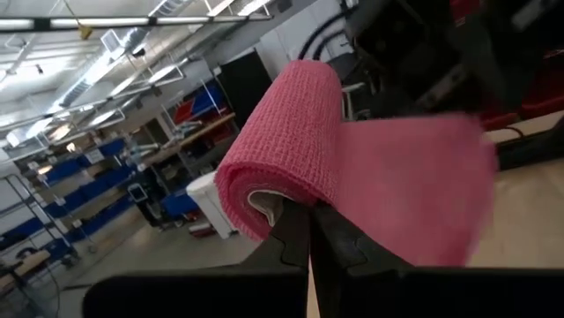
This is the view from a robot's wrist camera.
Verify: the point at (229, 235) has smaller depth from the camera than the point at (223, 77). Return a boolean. True
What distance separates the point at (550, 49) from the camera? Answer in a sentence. That's 18 cm.
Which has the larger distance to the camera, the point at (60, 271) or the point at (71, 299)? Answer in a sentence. The point at (60, 271) is the farther one.
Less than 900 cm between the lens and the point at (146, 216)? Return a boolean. True
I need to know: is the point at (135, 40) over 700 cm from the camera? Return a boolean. False
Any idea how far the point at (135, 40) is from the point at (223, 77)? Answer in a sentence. My estimate is 142 cm.
